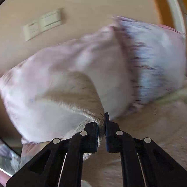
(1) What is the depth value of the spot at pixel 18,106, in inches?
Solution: 12.5
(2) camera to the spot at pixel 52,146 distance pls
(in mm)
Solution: 67
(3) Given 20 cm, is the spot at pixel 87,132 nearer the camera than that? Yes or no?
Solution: yes
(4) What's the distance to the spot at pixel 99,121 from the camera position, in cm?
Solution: 9.8
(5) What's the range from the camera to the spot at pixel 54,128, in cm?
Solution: 33.7
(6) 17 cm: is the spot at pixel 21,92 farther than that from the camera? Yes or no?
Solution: yes
